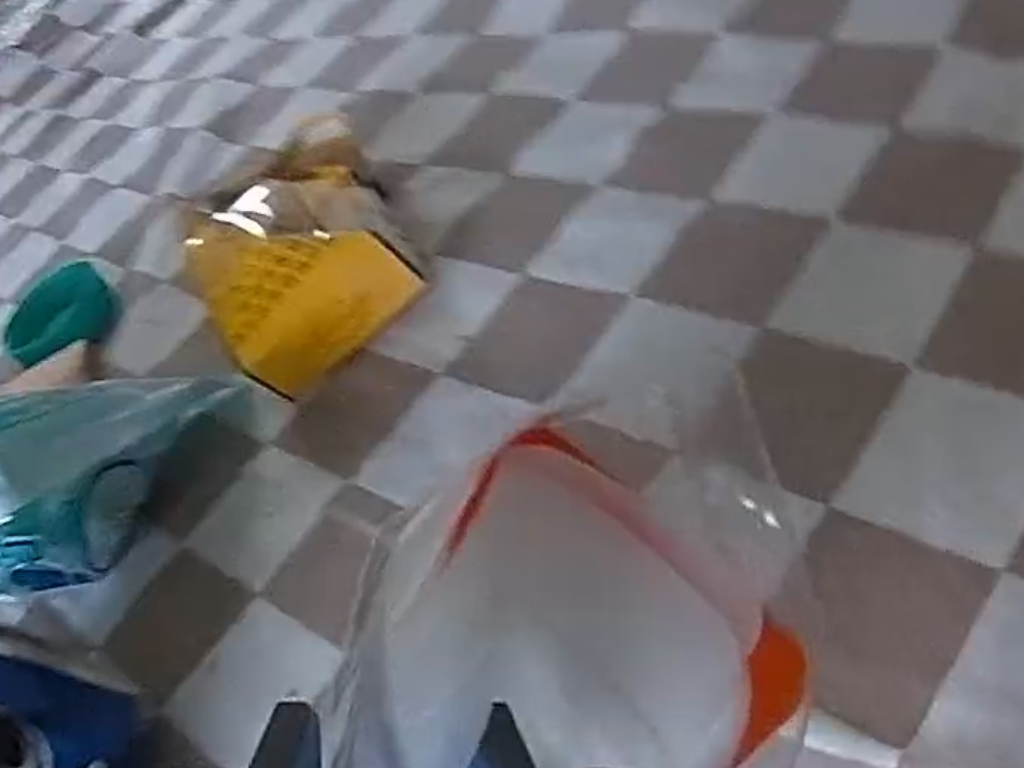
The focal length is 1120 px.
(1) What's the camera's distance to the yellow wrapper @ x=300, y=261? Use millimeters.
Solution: 300
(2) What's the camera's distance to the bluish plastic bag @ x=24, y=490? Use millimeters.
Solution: 268
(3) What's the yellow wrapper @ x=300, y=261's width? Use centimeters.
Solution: 6
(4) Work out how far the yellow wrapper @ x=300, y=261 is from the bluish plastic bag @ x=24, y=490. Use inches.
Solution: 4
